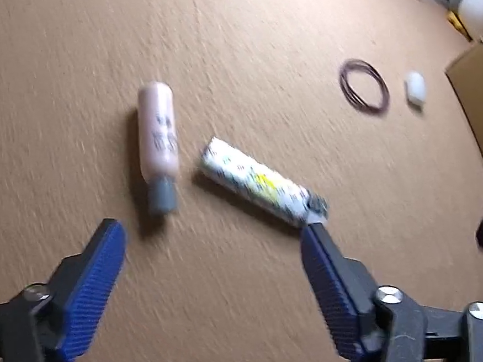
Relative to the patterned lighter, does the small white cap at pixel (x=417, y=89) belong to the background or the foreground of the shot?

the background

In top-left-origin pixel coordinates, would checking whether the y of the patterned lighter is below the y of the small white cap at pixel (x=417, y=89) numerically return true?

no

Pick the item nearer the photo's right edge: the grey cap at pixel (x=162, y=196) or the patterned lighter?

the patterned lighter

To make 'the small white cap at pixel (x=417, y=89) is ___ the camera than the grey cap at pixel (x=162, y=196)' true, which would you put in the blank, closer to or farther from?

farther from

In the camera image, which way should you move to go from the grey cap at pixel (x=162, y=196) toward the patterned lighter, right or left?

right

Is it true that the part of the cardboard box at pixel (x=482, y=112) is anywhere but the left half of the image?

yes

